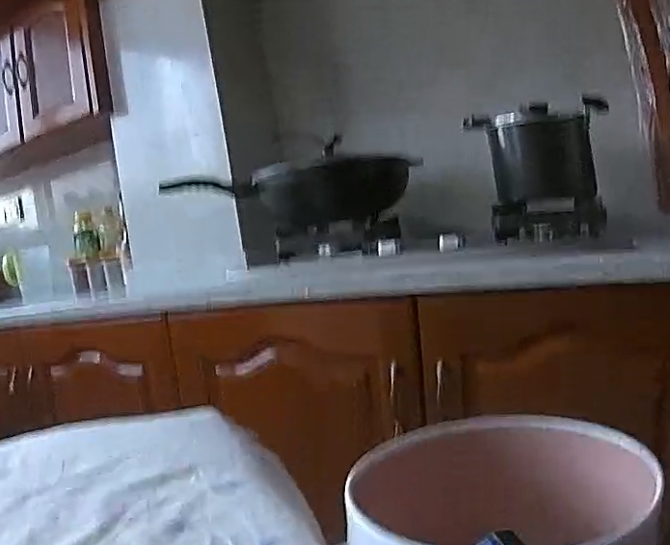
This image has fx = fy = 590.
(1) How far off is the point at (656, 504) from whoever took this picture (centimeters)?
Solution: 27 centimeters
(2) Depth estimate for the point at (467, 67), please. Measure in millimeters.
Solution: 1319 millimeters
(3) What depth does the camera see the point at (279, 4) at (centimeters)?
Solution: 147 centimeters
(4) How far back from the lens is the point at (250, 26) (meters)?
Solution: 1.45 meters
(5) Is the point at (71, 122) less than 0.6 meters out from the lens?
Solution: Nope
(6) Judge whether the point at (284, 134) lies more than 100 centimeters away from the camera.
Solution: Yep
